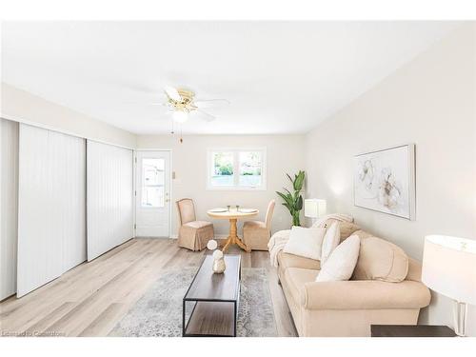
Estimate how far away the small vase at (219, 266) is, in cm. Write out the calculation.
Edge pixels: (220, 258), (220, 274)
True span ~ 16.2 cm
Apparent span = 274 - 258 = 16 px
Focal length ~ 230 px
Distance = focal length * true span / apparent span = 230 * 16.2 / 16 = 232.9 cm
